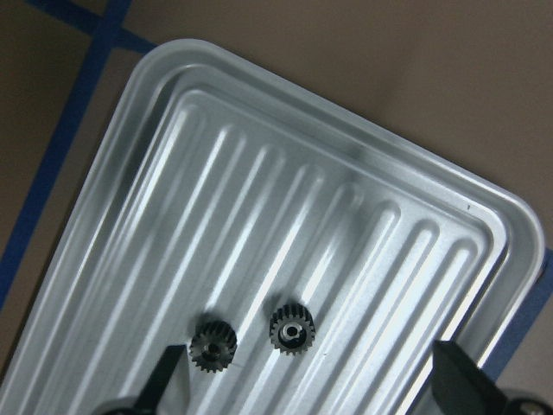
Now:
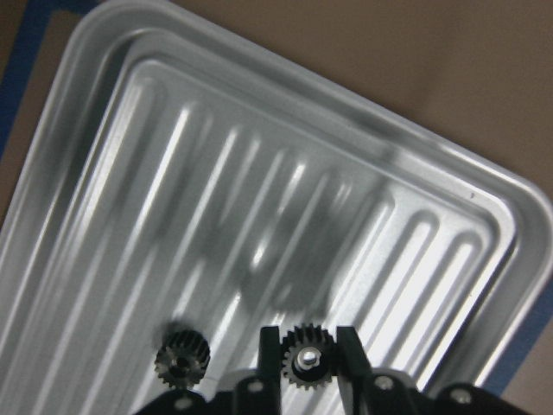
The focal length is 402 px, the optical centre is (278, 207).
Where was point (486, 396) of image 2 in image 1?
on the gripper
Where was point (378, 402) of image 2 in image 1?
on the gripper
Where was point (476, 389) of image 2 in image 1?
on the gripper
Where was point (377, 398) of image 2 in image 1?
on the gripper
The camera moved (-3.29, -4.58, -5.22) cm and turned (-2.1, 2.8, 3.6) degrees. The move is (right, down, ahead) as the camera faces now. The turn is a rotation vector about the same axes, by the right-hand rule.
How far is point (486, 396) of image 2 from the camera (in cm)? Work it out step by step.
Same point in image 1: it moves with the camera, so can't triangulate
Depth by eye ~ 10.5 cm
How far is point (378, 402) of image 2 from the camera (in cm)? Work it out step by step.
Same point in image 1: it moves with the camera, so can't triangulate
Depth by eye ~ 10.5 cm
